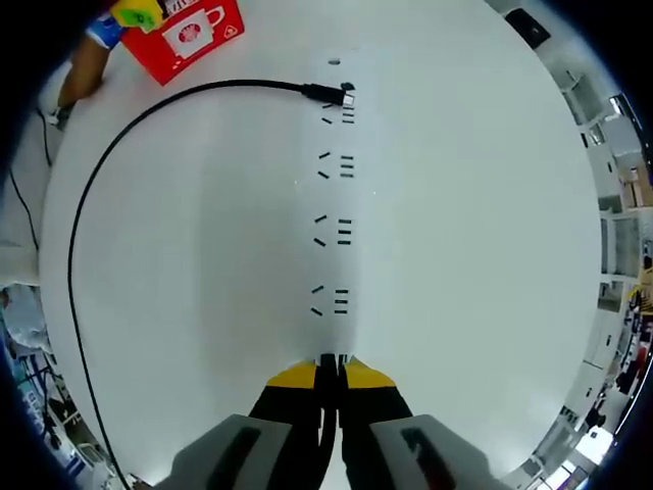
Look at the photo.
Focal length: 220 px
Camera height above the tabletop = 13.1cm
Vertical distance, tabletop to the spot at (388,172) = 0.0cm
